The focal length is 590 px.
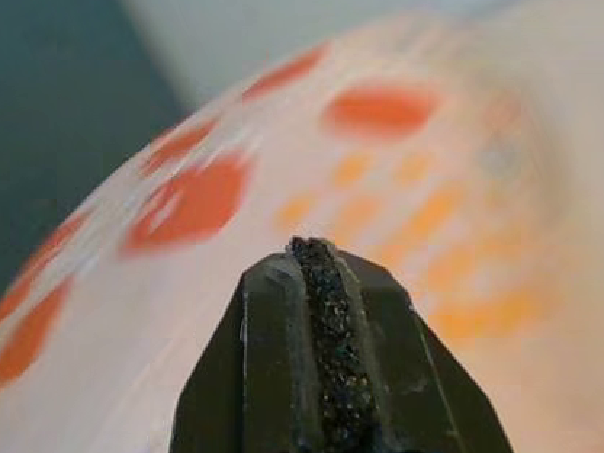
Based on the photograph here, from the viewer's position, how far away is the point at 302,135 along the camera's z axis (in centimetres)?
27.2

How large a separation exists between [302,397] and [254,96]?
11.66 inches

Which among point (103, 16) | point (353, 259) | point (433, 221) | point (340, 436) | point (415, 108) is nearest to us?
point (340, 436)

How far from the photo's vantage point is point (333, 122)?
0.919 feet

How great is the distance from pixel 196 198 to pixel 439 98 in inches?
5.97

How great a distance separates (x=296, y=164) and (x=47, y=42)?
624mm

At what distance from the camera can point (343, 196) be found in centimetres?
22.6

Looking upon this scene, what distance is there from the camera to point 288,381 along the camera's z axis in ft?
0.224

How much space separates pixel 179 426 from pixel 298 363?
0.015m

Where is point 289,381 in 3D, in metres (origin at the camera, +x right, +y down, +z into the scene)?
(-0.002, 0.018, 0.068)

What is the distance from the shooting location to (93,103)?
2.515 feet

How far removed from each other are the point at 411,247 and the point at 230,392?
0.462ft

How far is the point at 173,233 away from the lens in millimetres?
242

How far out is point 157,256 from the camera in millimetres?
232

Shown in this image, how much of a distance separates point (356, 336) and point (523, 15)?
2.765 ft

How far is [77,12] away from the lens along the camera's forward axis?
787 millimetres

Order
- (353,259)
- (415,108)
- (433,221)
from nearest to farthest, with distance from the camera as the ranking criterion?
(353,259) → (433,221) → (415,108)

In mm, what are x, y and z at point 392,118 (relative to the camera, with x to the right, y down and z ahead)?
(42, -51, 286)

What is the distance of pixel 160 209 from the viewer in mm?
266

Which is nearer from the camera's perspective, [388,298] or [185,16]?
[388,298]

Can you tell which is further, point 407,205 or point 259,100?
point 259,100

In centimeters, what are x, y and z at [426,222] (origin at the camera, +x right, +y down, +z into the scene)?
(4.3, -0.1, 21.6)

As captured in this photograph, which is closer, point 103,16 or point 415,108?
point 415,108
